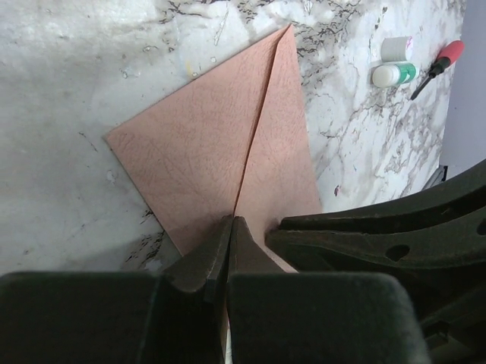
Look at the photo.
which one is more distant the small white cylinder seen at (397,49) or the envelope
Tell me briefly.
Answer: the small white cylinder
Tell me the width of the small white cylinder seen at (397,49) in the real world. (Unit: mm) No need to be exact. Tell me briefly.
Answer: About 25 mm, judging by the image.
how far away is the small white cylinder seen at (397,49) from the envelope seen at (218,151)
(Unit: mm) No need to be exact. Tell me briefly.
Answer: Somewhere around 209 mm.
